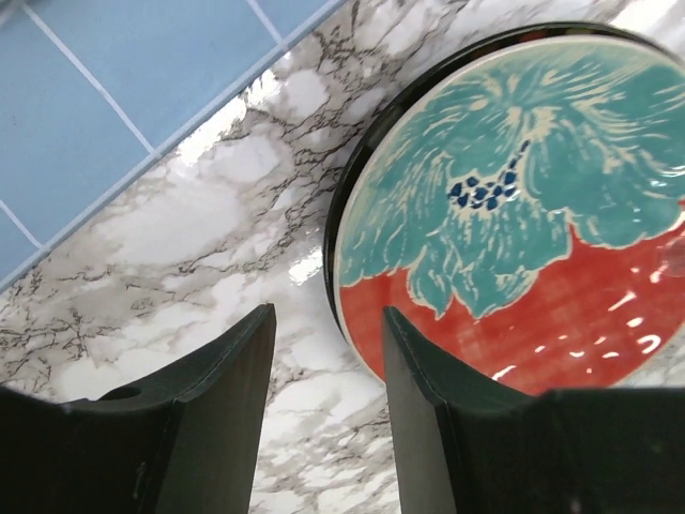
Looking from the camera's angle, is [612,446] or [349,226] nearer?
[612,446]

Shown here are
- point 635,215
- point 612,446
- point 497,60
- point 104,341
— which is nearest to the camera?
point 612,446

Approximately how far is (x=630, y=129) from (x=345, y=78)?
145 mm

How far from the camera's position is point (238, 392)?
0.095 meters

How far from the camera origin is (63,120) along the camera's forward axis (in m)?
0.202

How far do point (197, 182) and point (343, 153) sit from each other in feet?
0.261

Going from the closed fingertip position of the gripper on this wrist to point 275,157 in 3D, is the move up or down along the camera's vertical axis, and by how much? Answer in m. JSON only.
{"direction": "up", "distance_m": 0.074}

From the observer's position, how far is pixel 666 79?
190 mm

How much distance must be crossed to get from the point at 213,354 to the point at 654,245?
25.1cm

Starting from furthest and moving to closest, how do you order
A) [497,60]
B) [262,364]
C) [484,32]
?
[484,32]
[497,60]
[262,364]

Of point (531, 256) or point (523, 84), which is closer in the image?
point (523, 84)

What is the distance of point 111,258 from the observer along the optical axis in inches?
9.33

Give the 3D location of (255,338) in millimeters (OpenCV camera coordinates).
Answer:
(-24, 21, 113)

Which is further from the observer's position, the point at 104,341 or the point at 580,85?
the point at 104,341

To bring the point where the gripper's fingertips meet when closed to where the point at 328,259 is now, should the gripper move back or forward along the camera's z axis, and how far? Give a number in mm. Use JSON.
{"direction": "forward", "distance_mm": 69}

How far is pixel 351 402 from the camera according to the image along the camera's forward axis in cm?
29.6

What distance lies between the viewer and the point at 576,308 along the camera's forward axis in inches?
9.93

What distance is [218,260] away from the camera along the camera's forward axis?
0.798ft

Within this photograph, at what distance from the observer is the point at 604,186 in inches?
8.77

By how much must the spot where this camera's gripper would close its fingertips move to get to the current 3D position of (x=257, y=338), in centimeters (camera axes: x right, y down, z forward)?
(-1.8, 0.2, -3.4)

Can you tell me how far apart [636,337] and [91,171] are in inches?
12.73

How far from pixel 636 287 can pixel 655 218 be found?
0.042 metres

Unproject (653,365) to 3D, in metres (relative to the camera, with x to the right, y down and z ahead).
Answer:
(0.229, 0.077, 0.308)

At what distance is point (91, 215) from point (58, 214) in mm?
16

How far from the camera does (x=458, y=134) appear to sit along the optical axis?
199 mm

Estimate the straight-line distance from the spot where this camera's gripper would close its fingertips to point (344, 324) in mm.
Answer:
78

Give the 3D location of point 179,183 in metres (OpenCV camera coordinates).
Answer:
(-0.089, -0.042, 0.223)
